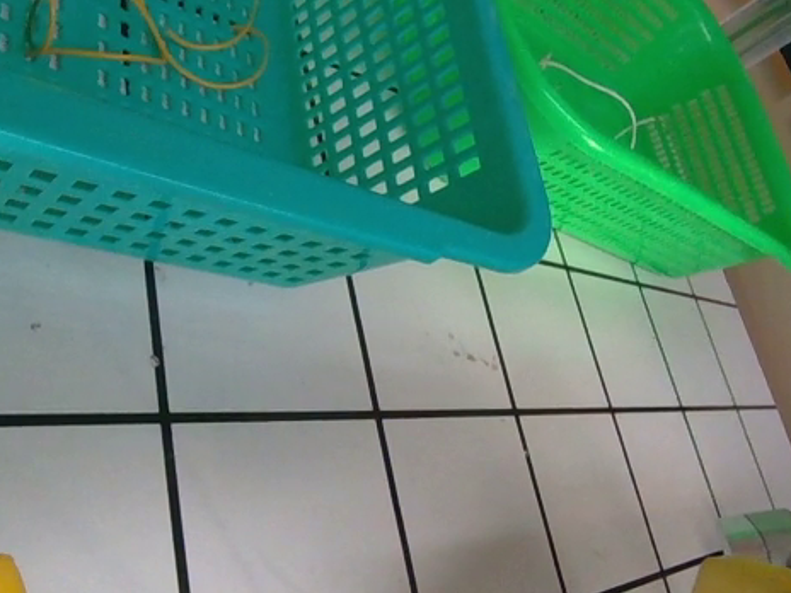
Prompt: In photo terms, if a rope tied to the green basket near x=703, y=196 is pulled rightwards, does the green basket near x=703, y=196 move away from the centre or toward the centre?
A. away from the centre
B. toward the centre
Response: A.

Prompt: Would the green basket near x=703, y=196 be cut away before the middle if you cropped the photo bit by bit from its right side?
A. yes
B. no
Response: A.

